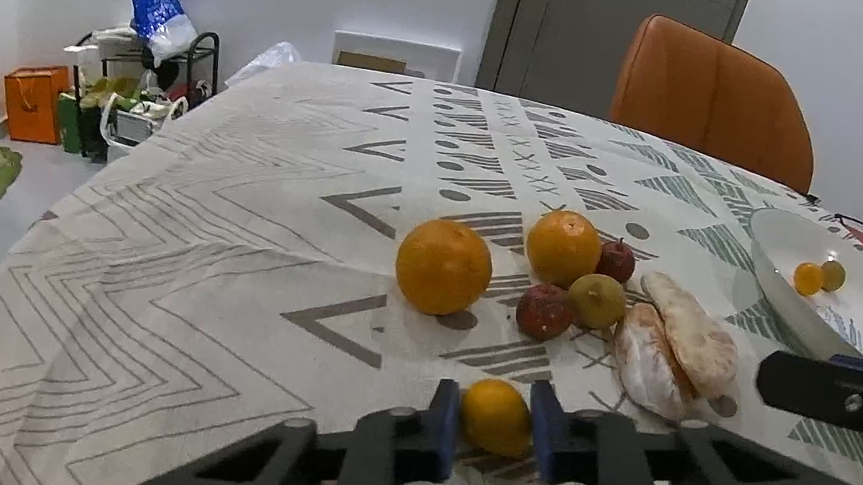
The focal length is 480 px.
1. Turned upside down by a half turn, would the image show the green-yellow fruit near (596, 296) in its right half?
no
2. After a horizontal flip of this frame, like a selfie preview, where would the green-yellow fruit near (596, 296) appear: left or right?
left
